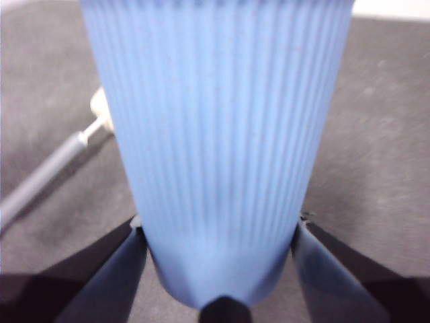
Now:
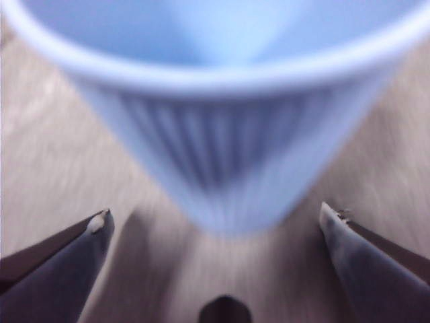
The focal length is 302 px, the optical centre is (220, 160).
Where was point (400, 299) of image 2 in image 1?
on the gripper
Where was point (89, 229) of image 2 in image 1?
moved
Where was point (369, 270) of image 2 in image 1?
on the gripper
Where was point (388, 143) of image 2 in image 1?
[340, 205]
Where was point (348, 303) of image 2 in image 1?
on the gripper
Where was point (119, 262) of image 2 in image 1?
on the gripper
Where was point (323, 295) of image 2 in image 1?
on the gripper
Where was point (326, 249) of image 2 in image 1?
on the gripper
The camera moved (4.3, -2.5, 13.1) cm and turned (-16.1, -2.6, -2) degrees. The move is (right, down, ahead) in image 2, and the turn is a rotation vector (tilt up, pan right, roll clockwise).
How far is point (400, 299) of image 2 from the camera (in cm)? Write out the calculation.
In image 1: it moves with the camera, so can't triangulate
Depth by eye ≈ 6.3 cm
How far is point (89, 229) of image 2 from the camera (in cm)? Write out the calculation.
In image 1: it moved, so can't triangulate
Depth by eye ≈ 9.9 cm
